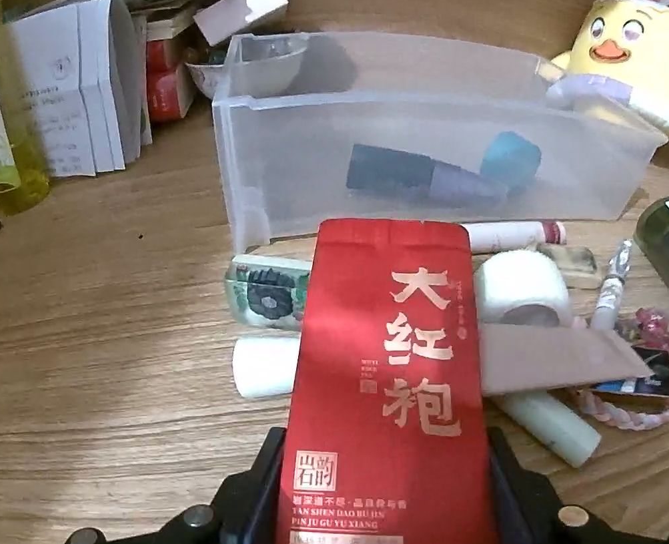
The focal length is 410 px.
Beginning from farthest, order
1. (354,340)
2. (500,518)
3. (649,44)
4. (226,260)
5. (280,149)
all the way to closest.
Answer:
1. (649,44)
2. (226,260)
3. (280,149)
4. (354,340)
5. (500,518)

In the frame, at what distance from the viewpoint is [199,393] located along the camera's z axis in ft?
0.470

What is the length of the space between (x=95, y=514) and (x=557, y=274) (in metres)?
0.193

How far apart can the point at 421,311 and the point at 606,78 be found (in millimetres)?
337

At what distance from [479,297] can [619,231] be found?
17.1 cm

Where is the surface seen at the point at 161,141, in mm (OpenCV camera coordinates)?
(-143, -110, 307)

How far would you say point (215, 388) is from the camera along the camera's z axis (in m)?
0.145

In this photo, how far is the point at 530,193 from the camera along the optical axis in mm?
213

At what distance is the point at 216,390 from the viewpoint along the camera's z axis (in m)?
0.145

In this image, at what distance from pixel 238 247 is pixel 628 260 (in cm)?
21.4

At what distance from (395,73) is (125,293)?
253 mm

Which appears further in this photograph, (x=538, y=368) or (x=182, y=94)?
(x=182, y=94)

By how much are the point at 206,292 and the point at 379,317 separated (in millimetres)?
95

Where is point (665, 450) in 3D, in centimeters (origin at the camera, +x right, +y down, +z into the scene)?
(13.7, 7.0, 11.7)

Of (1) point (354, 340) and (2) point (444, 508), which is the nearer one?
(2) point (444, 508)

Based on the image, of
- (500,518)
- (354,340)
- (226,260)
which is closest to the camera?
(500,518)

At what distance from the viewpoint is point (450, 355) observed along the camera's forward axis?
0.367ft

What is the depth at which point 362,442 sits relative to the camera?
94mm

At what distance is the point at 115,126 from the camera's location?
24.6 centimetres

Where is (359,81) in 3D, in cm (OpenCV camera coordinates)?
(1.5, -15.3, 30.2)

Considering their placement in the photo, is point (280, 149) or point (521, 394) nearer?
point (521, 394)

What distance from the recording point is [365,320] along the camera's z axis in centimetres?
12.0

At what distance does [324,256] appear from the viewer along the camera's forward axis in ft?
0.446
